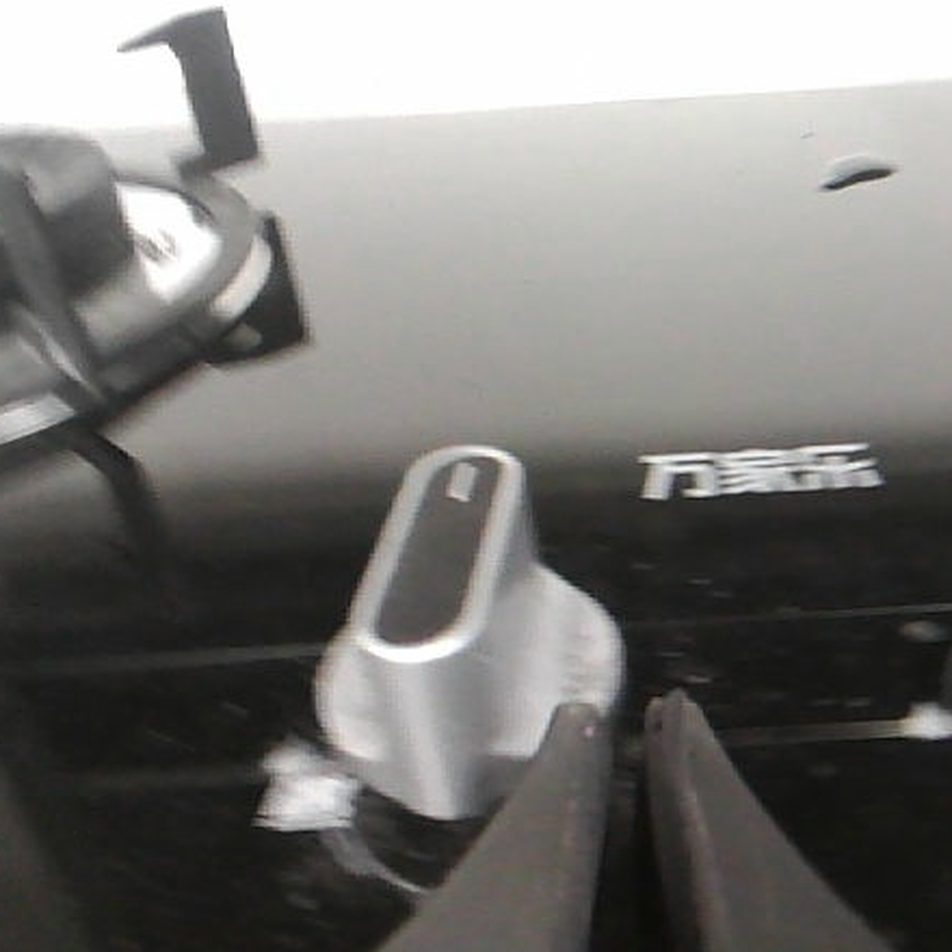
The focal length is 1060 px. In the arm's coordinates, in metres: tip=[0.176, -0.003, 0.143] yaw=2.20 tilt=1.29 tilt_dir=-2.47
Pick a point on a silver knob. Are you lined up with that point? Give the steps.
Silver knob: pixel (455, 628)
Spot straight below the gripper: (650, 949)
Offset right in the image ≈ -0.019 m
Offset up in the image ≈ 0.018 m
Image right, in the arm's axes = (cos(yaw), sin(yaw)) = (cos(2.20), sin(2.20)) = (-0.589, 0.808)
Image up, in the arm's axes = (-sin(yaw), cos(yaw)) = (-0.808, -0.589)
Move = offset right × image right + offset up × image up = -0.019 × (-0.589, 0.808) + 0.018 × (-0.808, -0.589) = (-0.003, -0.026) m
New position = tip + move = (0.176, -0.003) + (-0.003, -0.026) = (0.173, -0.029) m
Distance to move = √((-0.003)² + (-0.026)²) = 0.026 m
Lined up (within 0.02 m)? 0.026 ≥ 0.02, so no
